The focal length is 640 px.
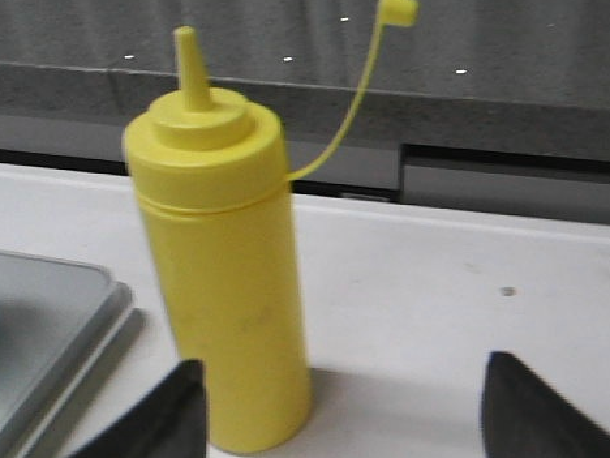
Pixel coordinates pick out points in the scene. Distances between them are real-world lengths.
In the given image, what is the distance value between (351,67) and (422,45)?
7.8 centimetres

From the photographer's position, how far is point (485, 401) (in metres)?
0.12

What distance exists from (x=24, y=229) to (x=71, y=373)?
0.653 ft

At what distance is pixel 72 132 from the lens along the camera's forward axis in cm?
56.9

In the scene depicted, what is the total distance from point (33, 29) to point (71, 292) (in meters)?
0.33

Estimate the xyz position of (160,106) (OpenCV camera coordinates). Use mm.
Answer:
(-55, -47, 248)

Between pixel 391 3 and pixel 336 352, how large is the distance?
0.22 m

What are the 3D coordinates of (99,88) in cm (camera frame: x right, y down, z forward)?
(-16.0, -11.0, 51.5)

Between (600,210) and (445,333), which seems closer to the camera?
(445,333)

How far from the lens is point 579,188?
46.6 centimetres

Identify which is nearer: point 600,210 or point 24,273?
point 24,273

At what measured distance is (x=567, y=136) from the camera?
1.410ft

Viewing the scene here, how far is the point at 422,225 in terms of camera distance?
47.7 cm

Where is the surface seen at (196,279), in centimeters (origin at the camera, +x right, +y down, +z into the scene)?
(-4.3, 2.0, 25.5)

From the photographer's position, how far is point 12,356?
0.34 metres

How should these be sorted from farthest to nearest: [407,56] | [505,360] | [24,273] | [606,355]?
[407,56] > [24,273] > [606,355] > [505,360]

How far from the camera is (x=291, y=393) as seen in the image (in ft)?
1.02

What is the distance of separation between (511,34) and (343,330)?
32.2 centimetres

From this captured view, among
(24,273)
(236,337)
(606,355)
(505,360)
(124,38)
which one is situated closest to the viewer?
(505,360)

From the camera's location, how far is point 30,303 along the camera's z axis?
37.1 centimetres

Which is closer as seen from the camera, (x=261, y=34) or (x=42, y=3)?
(x=261, y=34)

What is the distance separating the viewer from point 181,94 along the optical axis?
0.842 ft

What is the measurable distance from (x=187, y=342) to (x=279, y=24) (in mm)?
396
